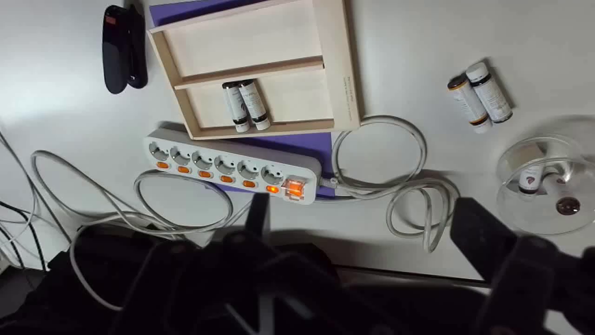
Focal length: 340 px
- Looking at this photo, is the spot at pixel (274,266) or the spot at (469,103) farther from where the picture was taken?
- the spot at (469,103)
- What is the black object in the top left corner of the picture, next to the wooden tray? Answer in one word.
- Stapler
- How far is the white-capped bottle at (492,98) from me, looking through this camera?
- around 16.5 inches
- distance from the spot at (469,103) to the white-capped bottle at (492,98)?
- around 1.0 inches
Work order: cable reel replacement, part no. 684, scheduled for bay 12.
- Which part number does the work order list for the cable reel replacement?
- Part no. 684
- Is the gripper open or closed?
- The gripper is open, with its fingers spread apart.
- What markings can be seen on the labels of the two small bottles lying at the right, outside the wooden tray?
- Their pale labels have small dark print on them.
